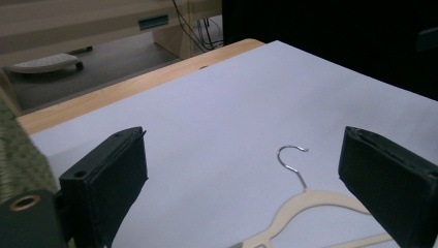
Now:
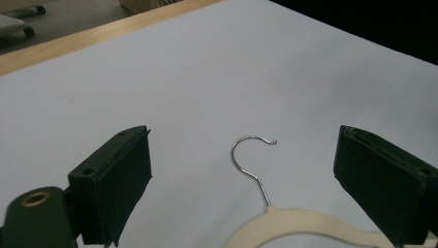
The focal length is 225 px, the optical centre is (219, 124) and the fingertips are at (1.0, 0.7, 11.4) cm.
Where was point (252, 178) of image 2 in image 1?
[293, 171]
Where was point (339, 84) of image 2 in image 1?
[351, 110]
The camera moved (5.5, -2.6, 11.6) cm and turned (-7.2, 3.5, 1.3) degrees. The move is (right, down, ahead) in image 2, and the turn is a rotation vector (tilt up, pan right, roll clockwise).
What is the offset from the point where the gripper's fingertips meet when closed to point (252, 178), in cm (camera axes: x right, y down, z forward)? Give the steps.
In image 1: (293, 171)
Lens distortion: small
Corrected for the turn = (293, 171) rotated by (7.2, -3.5, -1.3) degrees = (278, 140)
Parallax in y = 140 - 178 = -38 px
Pixels from centre = 140 - 124 = 16 px
Depth = (focal length * move down - pixels from centre * move ahead) / parallax = (225 * (-2.6) - 16 * 11.6) / (-38) = (-585 - 185.6) / (-38) = -770.6 / (-38) = 20.3 cm
Right of the camera = (x - centre x) * depth / focal length = (252 - 219) * 20.3 / 225 = 3.0 cm
Down from the camera = (y - centre y) * depth / focal length = (178 - 124) * 20.3 / 225 = 4.9 cm
From the fingertips = (right, down, depth) - fingertips = (3.0, 4.9, 20.3) - (1.0, 0.7, 11.4) = (2.0, 4.2, 8.9) cm
Between the fingers? no
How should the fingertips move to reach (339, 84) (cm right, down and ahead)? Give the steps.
In image 1: (351, 110)
Lens distortion: small
Corrected for the turn = (351, 110) rotated by (7.2, -3.5, -1.3) degrees = (334, 79)
Parallax in x = 334 - 339 = -5 px, too small to triangulate
Depth by eye: about 31.2 cm
Right of the camera: about 16.8 cm
Down from the camera: about -5.6 cm
From the fingertips = (right, down, depth) - fingertips = (16.8, -5.6, 31.2) - (1.0, 0.7, 11.4) = (15.8, -6.3, 19.8) cm
Between the fingers? no
